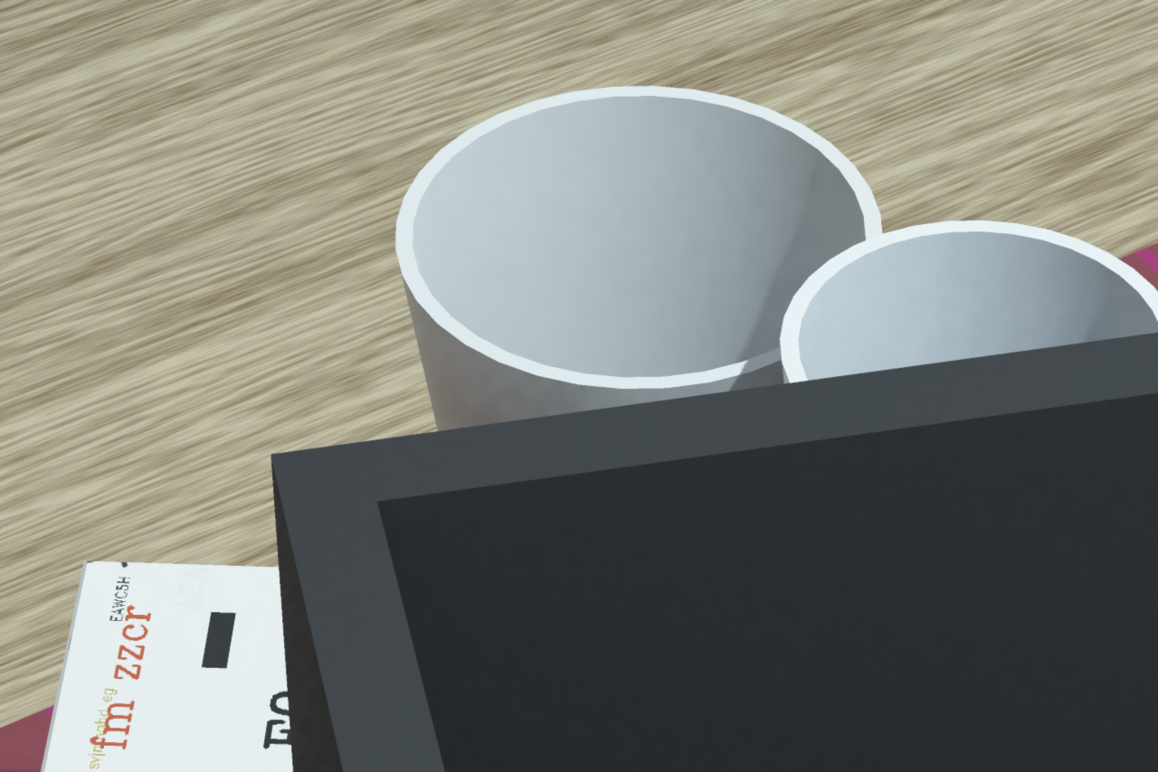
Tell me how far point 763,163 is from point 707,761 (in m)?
0.18

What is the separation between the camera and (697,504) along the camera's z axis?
693 millimetres

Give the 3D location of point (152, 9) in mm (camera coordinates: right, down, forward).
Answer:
(-199, -175, 2256)

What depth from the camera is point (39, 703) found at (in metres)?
1.90

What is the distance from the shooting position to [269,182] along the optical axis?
84.82 inches

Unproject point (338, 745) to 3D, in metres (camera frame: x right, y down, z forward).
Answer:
(-0.032, 0.048, 0.644)

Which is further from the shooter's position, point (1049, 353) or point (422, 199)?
point (422, 199)

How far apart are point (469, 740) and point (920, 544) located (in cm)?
7.3

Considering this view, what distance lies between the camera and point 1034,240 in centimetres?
82.0

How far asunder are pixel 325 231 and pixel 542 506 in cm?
144.5

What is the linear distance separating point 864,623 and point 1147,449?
49 millimetres

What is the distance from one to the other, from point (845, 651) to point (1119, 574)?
42mm

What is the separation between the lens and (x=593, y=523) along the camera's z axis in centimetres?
69.2

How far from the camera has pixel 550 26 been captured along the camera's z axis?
2.24 meters

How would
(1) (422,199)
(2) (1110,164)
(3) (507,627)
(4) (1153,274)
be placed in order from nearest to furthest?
(3) (507,627)
(1) (422,199)
(4) (1153,274)
(2) (1110,164)

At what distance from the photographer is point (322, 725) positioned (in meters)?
0.66

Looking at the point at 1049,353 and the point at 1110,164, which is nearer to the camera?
the point at 1049,353

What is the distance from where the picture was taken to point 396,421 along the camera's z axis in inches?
79.85

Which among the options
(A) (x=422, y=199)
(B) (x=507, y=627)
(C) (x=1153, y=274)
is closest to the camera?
(B) (x=507, y=627)

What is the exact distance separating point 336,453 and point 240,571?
13.6 centimetres

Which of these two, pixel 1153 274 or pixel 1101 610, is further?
pixel 1153 274

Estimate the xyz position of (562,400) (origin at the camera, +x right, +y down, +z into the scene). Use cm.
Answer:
(-0.3, 0.3, 82.7)

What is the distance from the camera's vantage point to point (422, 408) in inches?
80.11
